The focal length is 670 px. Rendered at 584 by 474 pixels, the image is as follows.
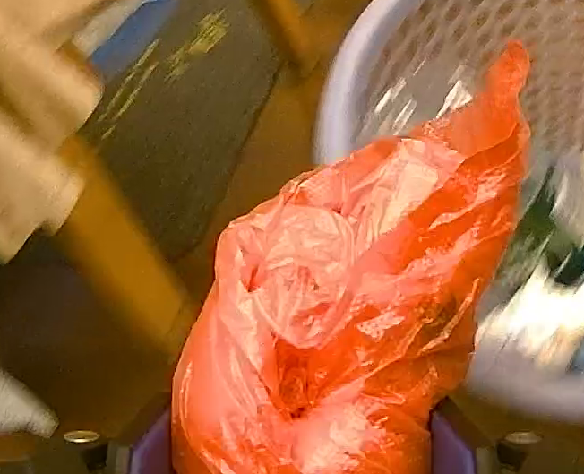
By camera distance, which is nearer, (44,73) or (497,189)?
(497,189)

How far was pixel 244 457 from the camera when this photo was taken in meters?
0.124

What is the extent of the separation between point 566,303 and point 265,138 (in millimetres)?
476

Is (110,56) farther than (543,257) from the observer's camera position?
Yes

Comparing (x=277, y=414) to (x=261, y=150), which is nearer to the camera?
(x=277, y=414)

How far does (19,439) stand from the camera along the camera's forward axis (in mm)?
535

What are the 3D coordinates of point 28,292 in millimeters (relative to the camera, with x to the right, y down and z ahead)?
(-280, 58, 670)

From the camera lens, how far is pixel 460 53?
1.051 ft

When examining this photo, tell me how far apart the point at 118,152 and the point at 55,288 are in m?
0.199

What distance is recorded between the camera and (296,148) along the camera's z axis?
0.667m

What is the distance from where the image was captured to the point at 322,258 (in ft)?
0.455

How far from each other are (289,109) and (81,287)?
29.0 cm

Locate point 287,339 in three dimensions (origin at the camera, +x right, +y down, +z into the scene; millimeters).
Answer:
(-1, 20, 131)

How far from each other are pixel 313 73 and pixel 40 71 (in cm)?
49.3

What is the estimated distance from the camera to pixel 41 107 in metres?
0.304

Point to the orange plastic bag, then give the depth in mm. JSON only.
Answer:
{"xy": [336, 322], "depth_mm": 131}

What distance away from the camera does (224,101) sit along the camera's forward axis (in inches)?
30.41

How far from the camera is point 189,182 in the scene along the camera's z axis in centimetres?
69.0
